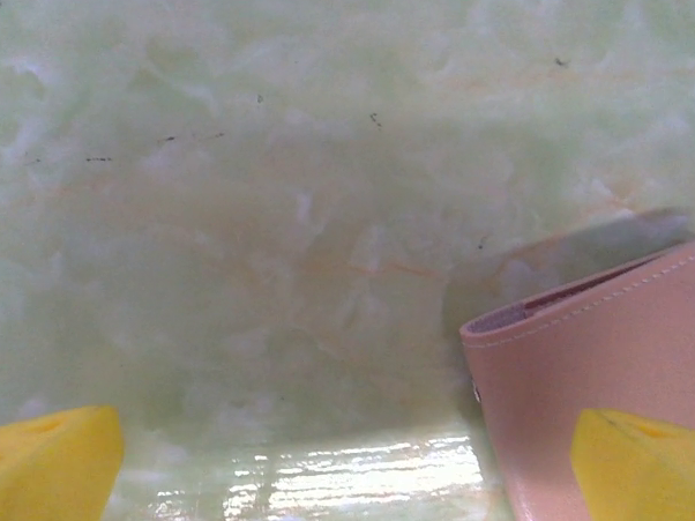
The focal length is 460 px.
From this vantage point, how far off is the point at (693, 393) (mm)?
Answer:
112 mm
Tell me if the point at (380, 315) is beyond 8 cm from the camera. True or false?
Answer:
true
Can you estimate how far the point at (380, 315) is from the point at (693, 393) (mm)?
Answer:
79 mm
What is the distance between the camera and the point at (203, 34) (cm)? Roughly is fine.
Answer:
11 cm
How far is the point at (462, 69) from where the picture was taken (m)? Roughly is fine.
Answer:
0.12 m
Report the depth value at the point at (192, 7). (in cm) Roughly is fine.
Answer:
11 cm
